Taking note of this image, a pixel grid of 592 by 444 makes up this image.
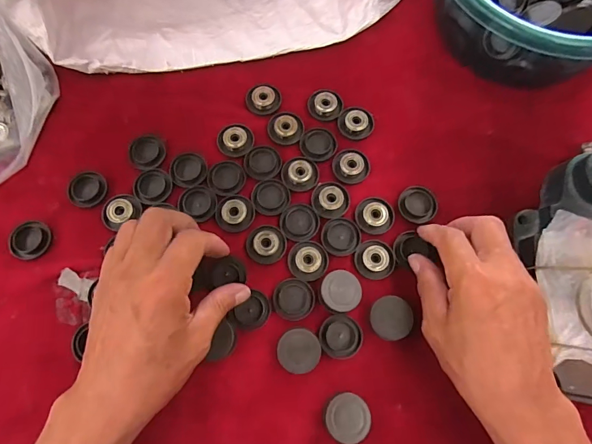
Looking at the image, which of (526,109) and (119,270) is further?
(526,109)

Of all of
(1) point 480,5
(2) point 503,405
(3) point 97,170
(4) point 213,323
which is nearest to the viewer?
(2) point 503,405

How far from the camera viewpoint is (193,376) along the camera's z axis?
0.29 meters

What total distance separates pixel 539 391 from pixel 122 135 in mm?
376

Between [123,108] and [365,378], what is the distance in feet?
1.05

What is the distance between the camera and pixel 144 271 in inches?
9.54

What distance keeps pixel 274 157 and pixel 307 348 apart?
0.17 meters

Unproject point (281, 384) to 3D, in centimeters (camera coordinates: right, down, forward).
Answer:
(-1.1, 12.4, 29.8)

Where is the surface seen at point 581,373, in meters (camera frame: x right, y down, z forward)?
(0.201, 0.107, 0.276)

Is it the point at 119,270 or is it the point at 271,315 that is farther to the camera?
the point at 271,315

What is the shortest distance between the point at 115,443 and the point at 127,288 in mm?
87

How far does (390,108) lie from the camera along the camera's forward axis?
1.232ft

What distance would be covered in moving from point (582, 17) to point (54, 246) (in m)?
0.50

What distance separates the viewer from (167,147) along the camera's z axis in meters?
0.35

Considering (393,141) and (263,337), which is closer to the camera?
(263,337)

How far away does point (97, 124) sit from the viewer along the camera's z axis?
0.36 metres

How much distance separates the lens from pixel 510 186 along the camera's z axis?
0.35 metres

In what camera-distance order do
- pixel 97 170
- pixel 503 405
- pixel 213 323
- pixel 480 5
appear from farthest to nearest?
pixel 97 170 → pixel 480 5 → pixel 213 323 → pixel 503 405

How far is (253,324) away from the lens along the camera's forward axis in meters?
0.31

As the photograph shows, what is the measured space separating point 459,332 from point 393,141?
0.18 metres

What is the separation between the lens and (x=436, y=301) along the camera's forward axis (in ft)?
0.93

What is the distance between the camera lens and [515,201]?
0.35 m

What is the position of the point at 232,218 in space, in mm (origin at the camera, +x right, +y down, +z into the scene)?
(-54, -3, 333)
